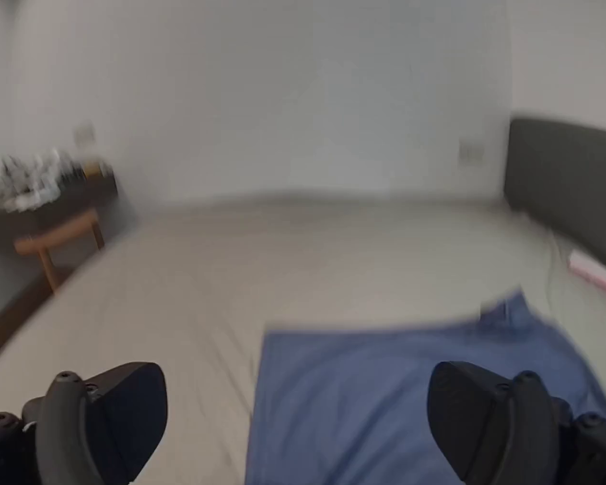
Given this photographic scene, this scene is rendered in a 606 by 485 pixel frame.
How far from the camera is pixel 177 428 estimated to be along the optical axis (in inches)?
13.47

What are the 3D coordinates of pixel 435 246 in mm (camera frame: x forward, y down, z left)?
(898, 15, -471)

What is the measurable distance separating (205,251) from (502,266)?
102.0cm

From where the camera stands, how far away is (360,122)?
122.5 centimetres

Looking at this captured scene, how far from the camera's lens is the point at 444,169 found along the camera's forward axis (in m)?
1.32

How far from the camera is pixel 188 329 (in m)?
0.56

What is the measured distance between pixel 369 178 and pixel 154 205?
46.76 inches

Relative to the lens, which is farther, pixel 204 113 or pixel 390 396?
pixel 204 113

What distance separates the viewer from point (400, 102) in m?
1.18

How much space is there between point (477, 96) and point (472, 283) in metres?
1.11

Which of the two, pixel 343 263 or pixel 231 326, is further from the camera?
pixel 343 263

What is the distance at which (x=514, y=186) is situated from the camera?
47.44 inches

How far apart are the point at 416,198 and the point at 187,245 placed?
1.16 meters

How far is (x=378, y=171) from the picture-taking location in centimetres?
132.6

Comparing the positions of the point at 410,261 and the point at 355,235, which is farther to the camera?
the point at 355,235

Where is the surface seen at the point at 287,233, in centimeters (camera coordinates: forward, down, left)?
(103.2, -3.3, 5.7)

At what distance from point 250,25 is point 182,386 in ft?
4.66

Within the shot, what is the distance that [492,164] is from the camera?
129.7cm

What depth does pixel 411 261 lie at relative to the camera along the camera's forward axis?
81.0cm

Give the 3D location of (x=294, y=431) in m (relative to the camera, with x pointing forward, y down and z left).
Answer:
(0.353, 0.289, 0.012)

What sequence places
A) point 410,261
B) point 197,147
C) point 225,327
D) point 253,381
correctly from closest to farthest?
point 253,381 → point 225,327 → point 410,261 → point 197,147

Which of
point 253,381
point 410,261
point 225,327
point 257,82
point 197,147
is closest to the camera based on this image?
point 253,381

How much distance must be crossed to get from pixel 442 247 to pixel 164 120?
4.602 ft
